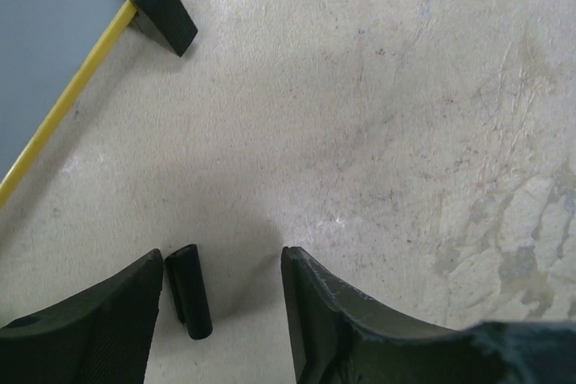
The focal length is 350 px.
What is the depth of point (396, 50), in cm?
15.7
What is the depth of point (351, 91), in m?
0.156
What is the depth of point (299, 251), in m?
0.147
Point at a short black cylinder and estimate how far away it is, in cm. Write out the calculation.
Pixel: (189, 291)
Endpoints: (172, 296), (205, 289)
Apparent size = √((205 - 172)² + (296 - 289)²) = 34 px
Actual size ≈ 1.5 cm
Distance from the camera = focal length · actual size / apparent size = 350 · 1.5 / 34 = 15.4 cm
